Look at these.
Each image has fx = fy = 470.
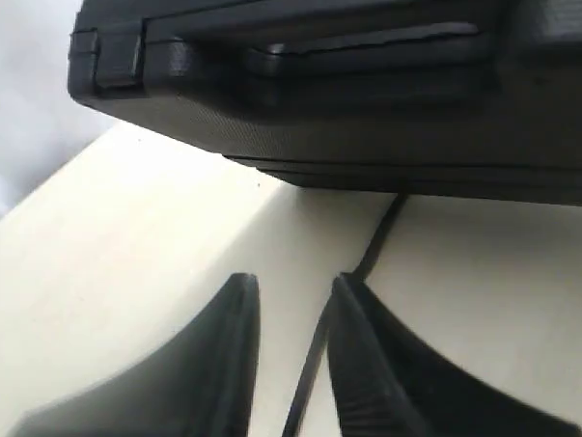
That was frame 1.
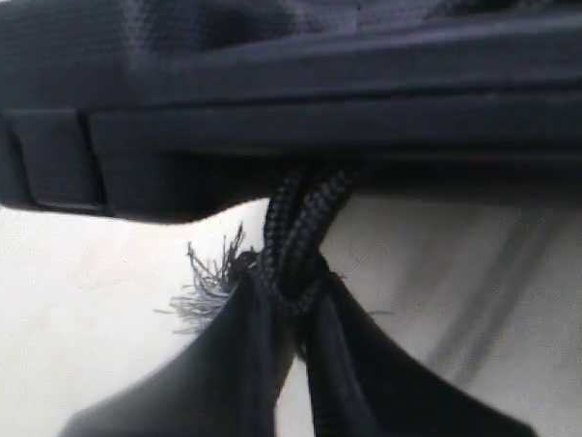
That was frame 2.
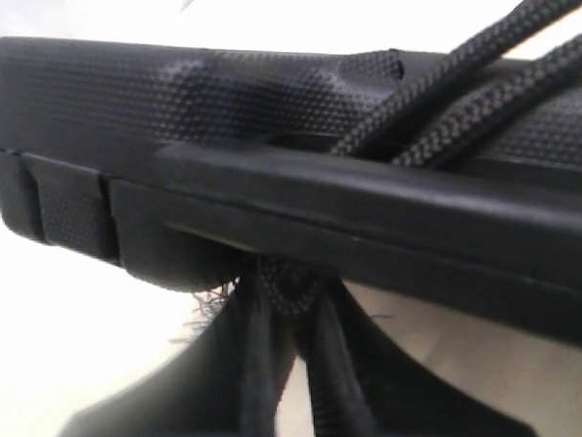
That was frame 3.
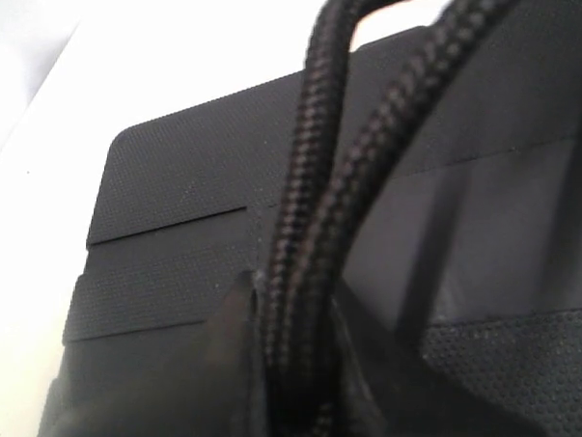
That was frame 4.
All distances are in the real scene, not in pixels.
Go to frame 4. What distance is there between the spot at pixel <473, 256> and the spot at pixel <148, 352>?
Approx. 9.3 cm.
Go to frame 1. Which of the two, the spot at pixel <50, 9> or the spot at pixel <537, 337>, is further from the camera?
The spot at pixel <50, 9>.
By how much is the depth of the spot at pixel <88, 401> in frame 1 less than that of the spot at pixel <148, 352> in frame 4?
7.8 cm.
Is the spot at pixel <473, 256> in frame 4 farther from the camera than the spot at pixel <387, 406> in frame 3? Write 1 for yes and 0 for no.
1
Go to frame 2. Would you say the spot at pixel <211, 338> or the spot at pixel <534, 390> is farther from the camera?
The spot at pixel <534, 390>.
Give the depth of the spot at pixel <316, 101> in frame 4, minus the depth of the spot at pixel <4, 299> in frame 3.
-26.7 cm.
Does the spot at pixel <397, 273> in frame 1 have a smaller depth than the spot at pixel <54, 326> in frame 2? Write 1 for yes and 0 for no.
1
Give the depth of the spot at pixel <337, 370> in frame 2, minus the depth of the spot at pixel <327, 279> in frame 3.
-2.9 cm.
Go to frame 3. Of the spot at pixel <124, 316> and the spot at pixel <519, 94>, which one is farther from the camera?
The spot at pixel <124, 316>.
